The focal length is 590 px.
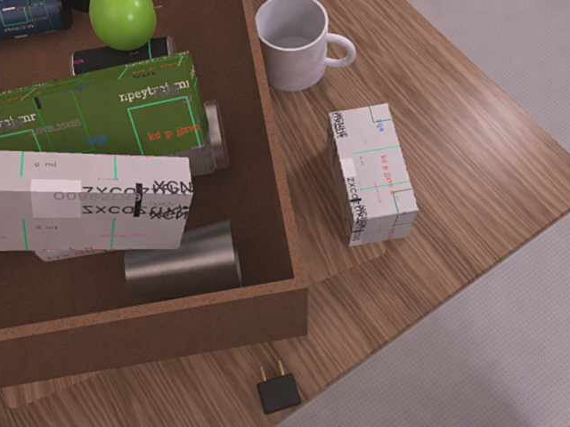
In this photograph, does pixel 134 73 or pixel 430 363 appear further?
pixel 430 363

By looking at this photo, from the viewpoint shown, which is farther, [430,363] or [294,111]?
[430,363]

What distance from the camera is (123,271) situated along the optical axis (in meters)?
0.64

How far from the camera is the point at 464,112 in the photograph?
0.71m

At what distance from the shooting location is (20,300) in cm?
63.4

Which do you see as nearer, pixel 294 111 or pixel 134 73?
pixel 134 73

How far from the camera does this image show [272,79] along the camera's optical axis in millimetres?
725

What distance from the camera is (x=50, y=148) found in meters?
0.55

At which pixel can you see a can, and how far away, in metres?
(12, 19), 0.741 metres

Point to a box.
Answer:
[370,175]

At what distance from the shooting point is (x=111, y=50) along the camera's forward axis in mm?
687

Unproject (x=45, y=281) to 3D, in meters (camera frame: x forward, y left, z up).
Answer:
(0.641, 0.264, -0.075)

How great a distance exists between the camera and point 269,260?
0.64 metres

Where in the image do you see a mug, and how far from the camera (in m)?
(297, 32), 0.756 m

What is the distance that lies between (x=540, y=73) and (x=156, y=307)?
5.034 feet

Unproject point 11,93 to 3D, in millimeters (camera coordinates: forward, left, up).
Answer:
(562, 265, 116)

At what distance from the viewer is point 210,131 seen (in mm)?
624

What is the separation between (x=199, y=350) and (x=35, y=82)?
42.0 centimetres

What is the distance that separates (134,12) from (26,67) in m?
0.22

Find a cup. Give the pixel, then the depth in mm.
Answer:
(186, 265), 571 mm

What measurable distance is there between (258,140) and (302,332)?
239 millimetres
